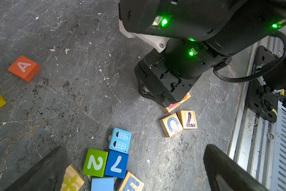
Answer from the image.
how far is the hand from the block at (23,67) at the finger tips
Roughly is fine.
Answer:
About 23 centimeters.
